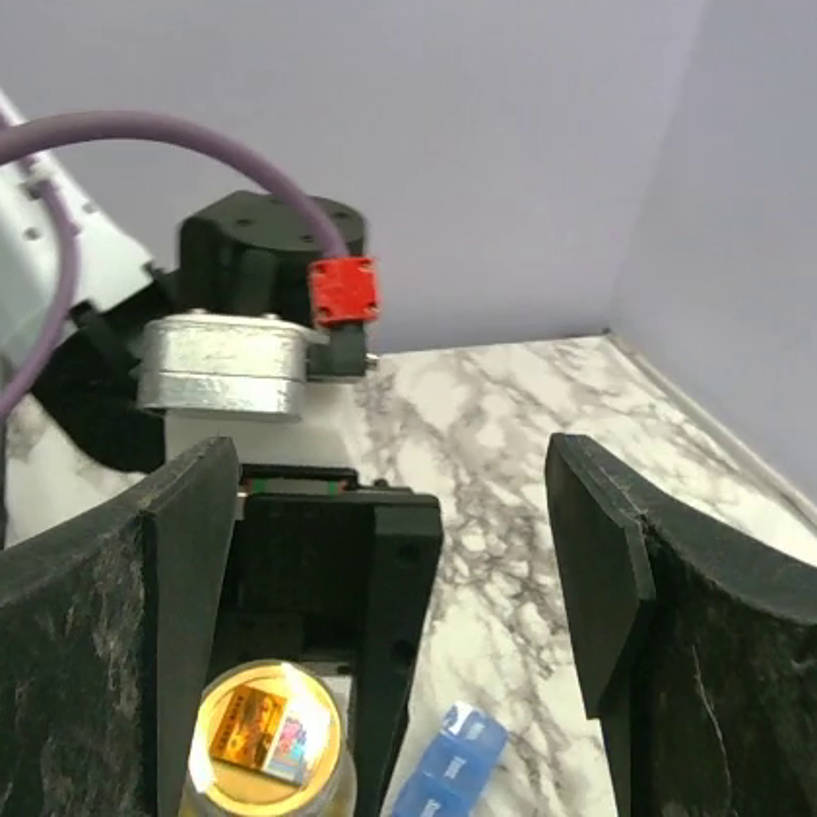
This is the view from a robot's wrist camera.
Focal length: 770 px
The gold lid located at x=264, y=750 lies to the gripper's left.
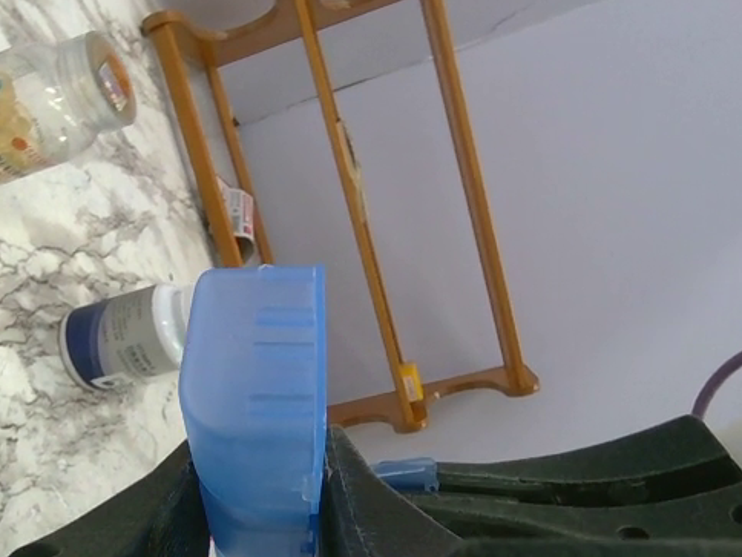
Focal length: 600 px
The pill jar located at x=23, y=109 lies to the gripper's left.
